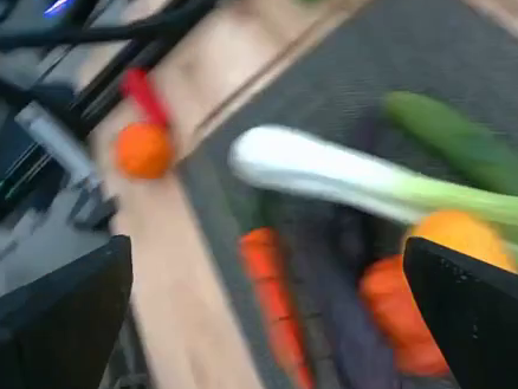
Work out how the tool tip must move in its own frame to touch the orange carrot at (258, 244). Right by 1.0 centimetres, down by 12.4 centimetres and forward by 22.6 centimetres
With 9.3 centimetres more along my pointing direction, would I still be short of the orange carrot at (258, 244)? Yes
